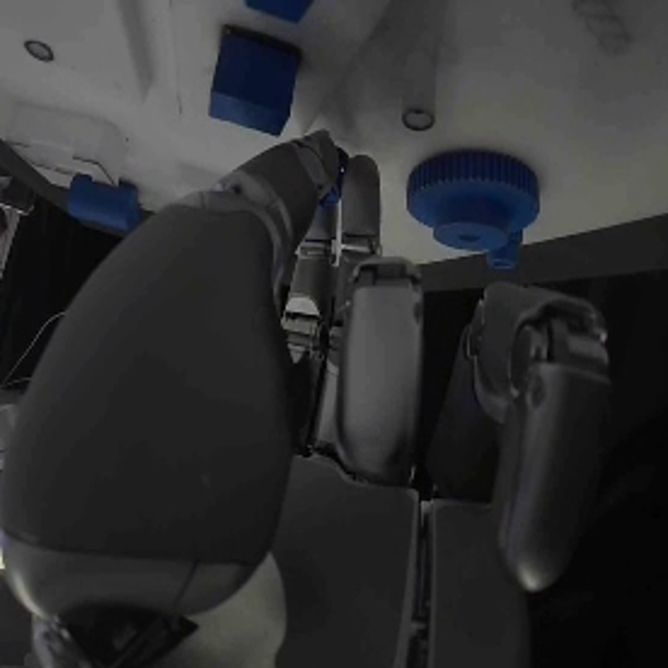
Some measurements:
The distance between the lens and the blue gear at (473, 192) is 12.6cm.
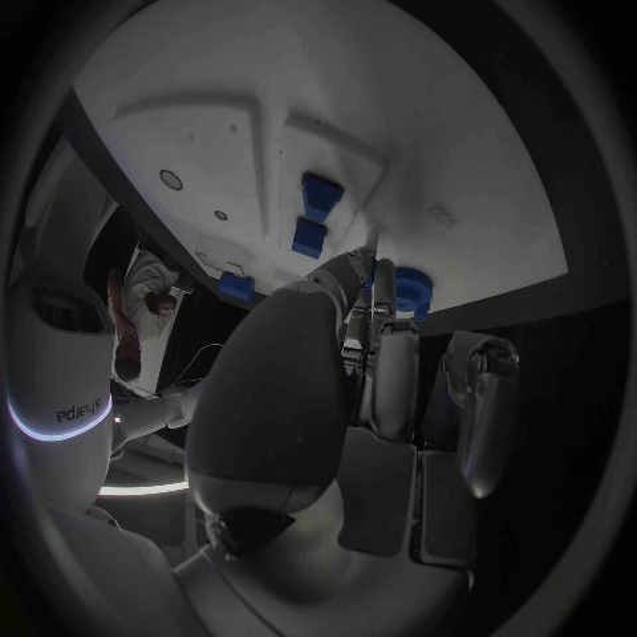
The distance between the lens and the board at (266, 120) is 6.8cm.
